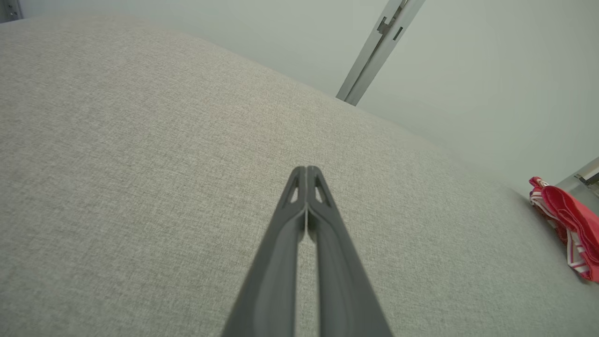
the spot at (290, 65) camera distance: 674mm
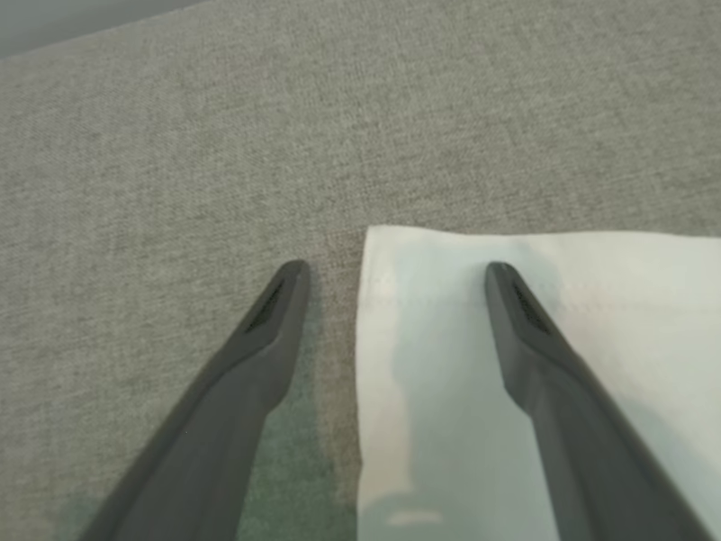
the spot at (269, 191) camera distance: 115mm
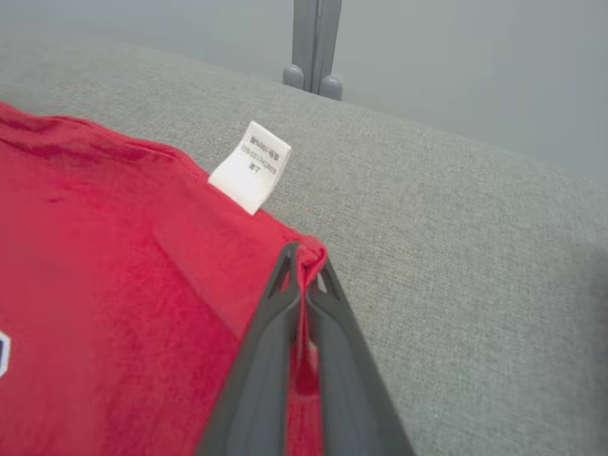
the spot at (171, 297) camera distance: 149mm
